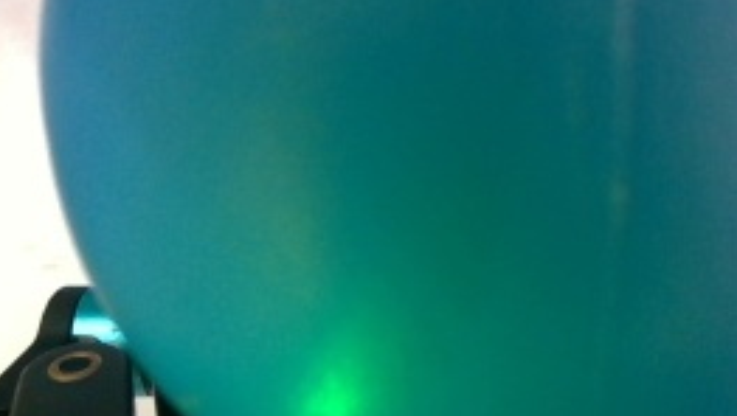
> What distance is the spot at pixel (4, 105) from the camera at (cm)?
Around 28.1 cm.
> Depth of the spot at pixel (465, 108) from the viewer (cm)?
Around 5.5 cm.
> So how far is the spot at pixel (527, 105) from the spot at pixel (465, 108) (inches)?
Around 0.2 in.
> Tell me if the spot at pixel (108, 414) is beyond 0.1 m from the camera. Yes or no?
No.
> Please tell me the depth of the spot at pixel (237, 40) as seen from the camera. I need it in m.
Around 0.059 m.
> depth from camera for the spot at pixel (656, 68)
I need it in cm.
Around 5.4 cm.
